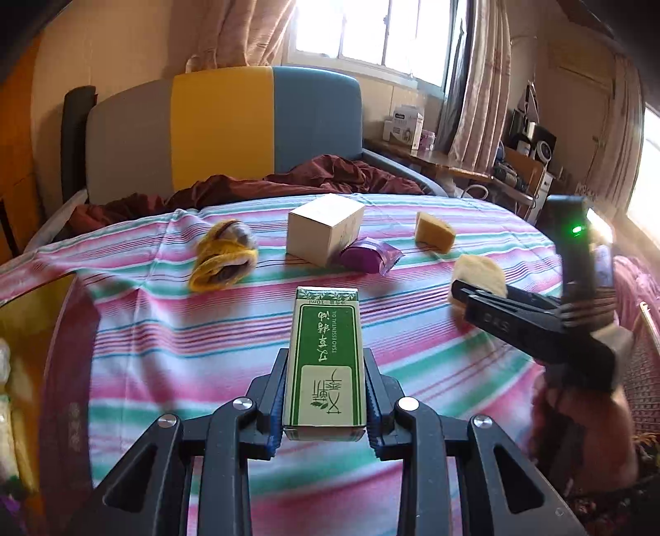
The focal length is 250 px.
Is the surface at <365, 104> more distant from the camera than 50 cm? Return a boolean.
True

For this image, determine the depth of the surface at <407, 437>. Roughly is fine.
6 cm.

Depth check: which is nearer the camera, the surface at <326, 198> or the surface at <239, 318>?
The surface at <239, 318>.

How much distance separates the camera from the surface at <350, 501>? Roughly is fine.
10 cm.

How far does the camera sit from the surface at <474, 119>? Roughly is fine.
113 cm.

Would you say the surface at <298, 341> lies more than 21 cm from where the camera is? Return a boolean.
False

